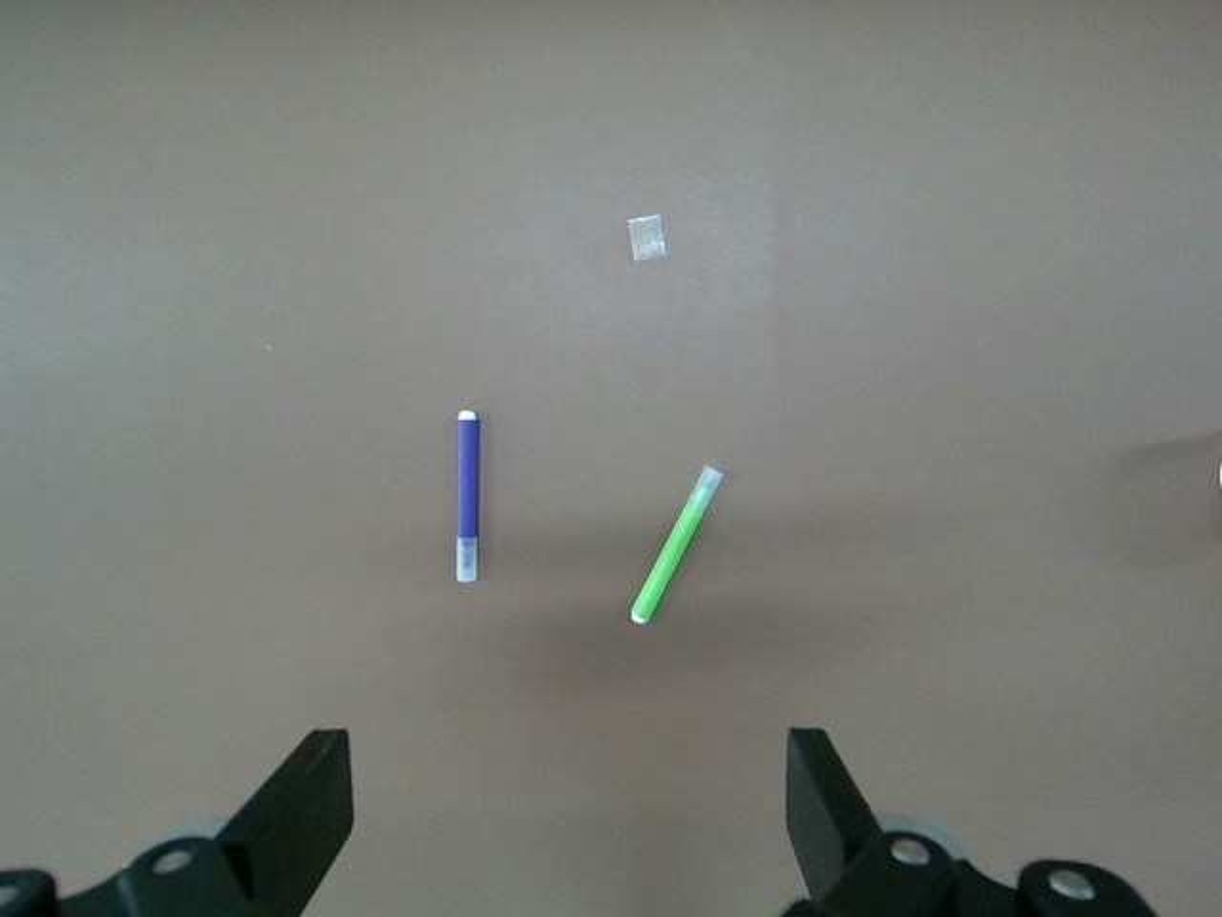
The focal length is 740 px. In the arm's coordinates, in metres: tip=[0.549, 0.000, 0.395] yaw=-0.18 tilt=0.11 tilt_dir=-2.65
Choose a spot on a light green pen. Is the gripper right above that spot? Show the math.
Light green pen: at (694, 511)
Going straight down, the gripper lands at: (650, 464)
Gap right in the picture ~ 0.033 m
Gap up in the picture ~ -0.035 m
Picture right, in the arm's axes = (cos(yaw), sin(yaw)) = (cos(-0.18), sin(-0.18)) = (0.984, -0.179)
Picture up, in the arm's axes = (-sin(yaw), cos(yaw)) = (0.179, 0.984)
Move = gap right * picture right + gap up * picture up = 0.033 * (0.984, -0.179) + (-0.035) * (0.179, 0.984) = (0.026, -0.040) m
New position = tip + move = (0.549, 0.000) + (0.026, -0.040) = (0.575, -0.040) m
Length of the move = sqrt(0.026**2 + (-0.040)**2) = 0.048 m
Lined up (within 0.02 m)? 0.048 >= 0.02, so no
